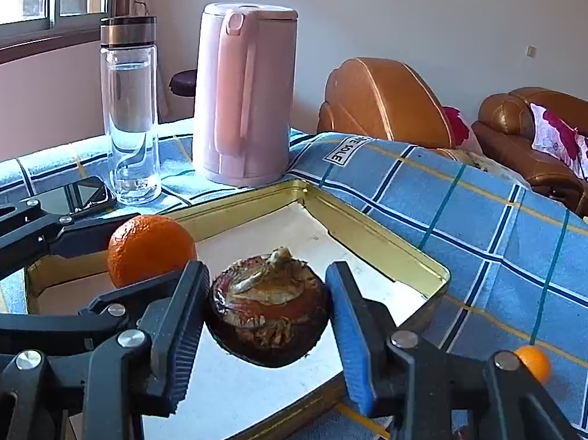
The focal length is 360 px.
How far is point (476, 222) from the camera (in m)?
0.350
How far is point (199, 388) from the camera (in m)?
0.196
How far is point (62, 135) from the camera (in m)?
1.496
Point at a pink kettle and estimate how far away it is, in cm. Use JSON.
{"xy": [246, 70], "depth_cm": 35.5}
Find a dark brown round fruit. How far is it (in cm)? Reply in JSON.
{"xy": [268, 307], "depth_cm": 9.8}
